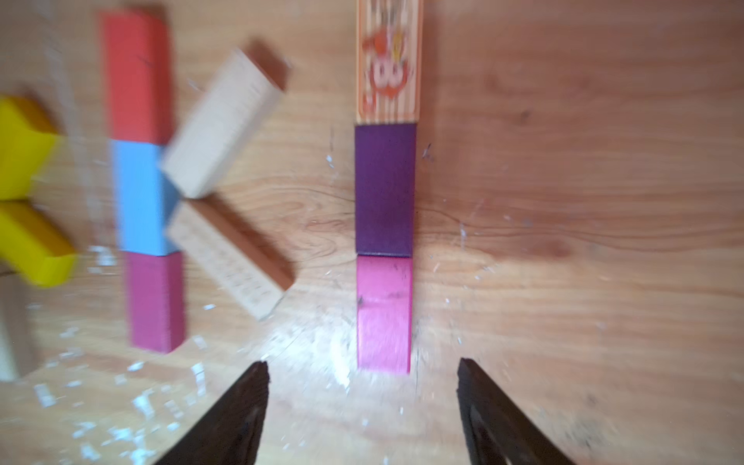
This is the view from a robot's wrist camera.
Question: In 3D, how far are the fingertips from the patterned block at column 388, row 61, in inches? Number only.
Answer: 4.8

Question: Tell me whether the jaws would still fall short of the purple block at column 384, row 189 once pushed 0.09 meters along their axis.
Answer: no

